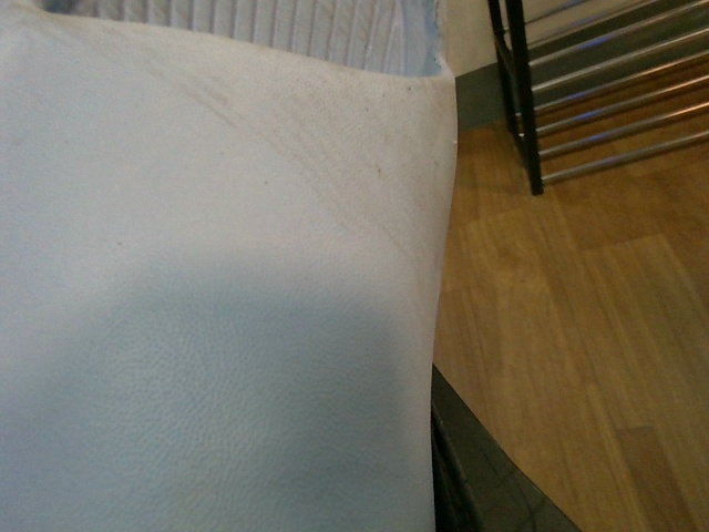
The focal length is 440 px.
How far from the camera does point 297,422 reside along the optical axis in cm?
6.0

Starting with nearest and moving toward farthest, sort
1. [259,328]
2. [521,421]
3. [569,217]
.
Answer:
[259,328], [521,421], [569,217]

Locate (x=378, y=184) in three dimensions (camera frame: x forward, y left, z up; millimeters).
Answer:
(68, -4, 13)

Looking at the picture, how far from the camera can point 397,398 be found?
66 mm

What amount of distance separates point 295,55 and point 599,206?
0.664 m

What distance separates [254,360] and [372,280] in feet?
0.066

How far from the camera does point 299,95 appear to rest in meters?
0.065

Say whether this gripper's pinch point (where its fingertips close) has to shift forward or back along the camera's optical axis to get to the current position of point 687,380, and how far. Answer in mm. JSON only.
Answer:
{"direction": "forward", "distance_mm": 360}

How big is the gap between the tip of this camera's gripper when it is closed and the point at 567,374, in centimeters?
48.7

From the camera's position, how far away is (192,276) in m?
0.061

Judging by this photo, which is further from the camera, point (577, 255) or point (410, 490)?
point (577, 255)

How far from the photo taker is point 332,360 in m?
0.062

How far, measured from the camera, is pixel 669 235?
0.560 meters

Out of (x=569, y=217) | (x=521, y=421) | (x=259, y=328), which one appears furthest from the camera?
(x=569, y=217)

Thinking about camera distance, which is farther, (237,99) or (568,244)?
(568,244)

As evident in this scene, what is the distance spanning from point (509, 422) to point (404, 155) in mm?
509

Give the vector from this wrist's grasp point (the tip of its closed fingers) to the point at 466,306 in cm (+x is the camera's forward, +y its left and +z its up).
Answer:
(51.7, -14.9, -2.7)

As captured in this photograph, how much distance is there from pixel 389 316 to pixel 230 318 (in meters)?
0.023

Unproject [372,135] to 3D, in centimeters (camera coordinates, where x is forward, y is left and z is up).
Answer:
(6.8, -0.3, 2.1)

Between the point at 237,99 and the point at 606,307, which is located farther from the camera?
the point at 606,307

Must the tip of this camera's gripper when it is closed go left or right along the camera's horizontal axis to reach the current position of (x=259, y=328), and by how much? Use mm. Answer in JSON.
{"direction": "left", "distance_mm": 22}

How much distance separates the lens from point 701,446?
1.404ft

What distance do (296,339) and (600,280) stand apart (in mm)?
595

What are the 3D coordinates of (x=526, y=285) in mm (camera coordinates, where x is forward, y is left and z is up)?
(600, -235, -18)

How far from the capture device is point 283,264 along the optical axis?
6.2 cm

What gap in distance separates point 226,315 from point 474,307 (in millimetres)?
585

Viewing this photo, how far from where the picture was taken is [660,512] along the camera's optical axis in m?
0.414
